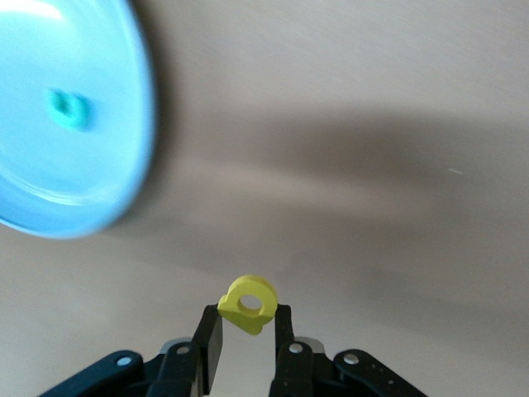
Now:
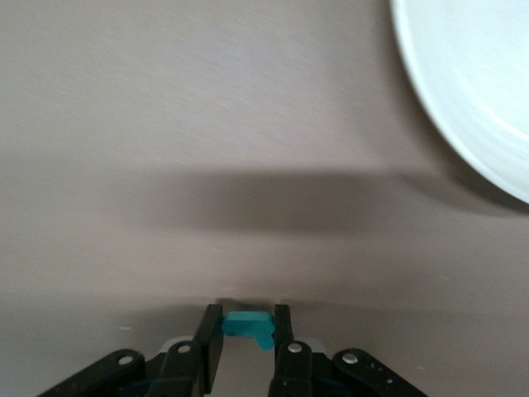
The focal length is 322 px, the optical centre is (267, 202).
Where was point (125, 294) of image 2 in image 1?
[470, 125]
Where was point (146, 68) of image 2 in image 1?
out of view
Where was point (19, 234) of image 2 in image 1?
[370, 45]
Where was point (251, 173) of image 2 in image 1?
out of view
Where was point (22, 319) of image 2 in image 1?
[344, 143]
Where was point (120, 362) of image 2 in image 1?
on the gripper
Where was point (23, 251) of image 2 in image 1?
[368, 67]
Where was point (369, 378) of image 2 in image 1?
on the gripper
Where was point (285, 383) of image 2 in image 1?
on the gripper
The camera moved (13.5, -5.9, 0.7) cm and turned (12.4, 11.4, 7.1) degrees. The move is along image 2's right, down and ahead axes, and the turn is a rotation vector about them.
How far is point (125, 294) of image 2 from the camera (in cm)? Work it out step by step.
Same point in image 1: (470, 125)
Lens distortion: small
With the camera's turn undone = (470, 125) rotated by (-12.4, -11.4, -7.1) degrees = (379, 182)
Parallax in x = 379 - 125 = 254 px
Pixels from centre = 379 - 267 = 112 px
Depth = (focal length * move right - pixels from centre * move ahead) / parallax = (322 * 13.5 - 112 * 0.7) / 254 = (4347 - 78.4) / 254 = 4268.6 / 254 = 16.8 cm
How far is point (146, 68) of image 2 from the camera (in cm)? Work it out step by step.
Same point in image 1: out of view, so can't triangulate
Depth ≈ 14.5 cm
